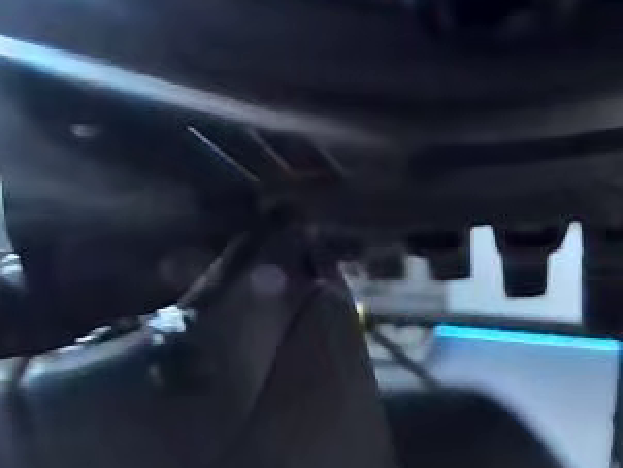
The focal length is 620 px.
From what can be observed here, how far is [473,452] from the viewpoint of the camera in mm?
76

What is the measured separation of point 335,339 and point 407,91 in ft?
0.094

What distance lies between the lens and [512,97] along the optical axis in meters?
0.059

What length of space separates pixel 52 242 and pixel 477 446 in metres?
0.055

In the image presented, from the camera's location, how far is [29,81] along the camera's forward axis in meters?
0.068

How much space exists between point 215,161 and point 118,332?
0.021 m

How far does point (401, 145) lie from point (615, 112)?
0.021m

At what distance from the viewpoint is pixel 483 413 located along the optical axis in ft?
0.260

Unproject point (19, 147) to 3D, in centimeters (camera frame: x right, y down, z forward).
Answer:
(-2.9, -0.8, 7.0)

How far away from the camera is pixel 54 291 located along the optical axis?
74 millimetres

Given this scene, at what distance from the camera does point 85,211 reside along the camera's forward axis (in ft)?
0.236

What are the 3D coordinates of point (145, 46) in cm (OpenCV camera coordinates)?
(-1.4, -1.6, 6.2)

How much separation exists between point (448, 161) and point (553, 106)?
11mm

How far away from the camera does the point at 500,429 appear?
0.077m

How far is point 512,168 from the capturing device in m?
0.063

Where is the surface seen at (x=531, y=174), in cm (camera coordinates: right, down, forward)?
(2.3, -0.6, 6.4)

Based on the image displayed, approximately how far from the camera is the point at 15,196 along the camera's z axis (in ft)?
0.238
